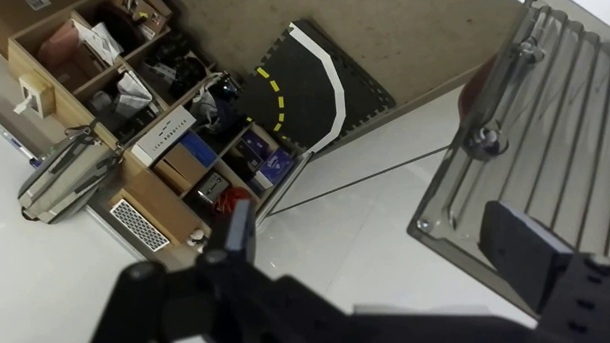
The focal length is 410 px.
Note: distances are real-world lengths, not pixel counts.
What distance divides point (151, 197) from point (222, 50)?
3.222 feet

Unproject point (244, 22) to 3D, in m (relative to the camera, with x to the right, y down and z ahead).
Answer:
(-0.326, -0.805, 2.210)

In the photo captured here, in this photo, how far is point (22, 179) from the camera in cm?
198.4

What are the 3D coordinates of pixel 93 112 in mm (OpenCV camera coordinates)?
(-1192, -331, 2267)

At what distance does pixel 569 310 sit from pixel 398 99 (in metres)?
2.01

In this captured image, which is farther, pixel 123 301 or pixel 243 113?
pixel 243 113

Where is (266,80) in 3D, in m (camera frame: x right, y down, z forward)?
(-0.224, -0.524, 2.360)

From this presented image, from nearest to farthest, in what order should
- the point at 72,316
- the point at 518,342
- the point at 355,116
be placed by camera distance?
the point at 518,342 → the point at 72,316 → the point at 355,116

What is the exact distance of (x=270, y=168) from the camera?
8.323 feet

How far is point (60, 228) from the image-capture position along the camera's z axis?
195.0 centimetres

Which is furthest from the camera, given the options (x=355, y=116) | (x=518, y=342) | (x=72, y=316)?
(x=355, y=116)

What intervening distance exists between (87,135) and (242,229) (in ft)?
7.80

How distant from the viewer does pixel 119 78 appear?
93.47 inches

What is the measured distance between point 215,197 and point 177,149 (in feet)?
1.12

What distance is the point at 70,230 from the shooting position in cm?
196.4

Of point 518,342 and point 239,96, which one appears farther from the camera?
point 239,96

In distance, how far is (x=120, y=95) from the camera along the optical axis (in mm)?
2332

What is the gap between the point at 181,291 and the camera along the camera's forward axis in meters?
0.11

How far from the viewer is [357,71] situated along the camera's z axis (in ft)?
6.64

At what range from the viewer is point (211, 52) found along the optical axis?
98.48 inches

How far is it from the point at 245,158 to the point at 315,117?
1.705 feet

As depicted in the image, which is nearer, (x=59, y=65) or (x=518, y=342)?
(x=518, y=342)

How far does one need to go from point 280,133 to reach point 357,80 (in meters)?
0.72
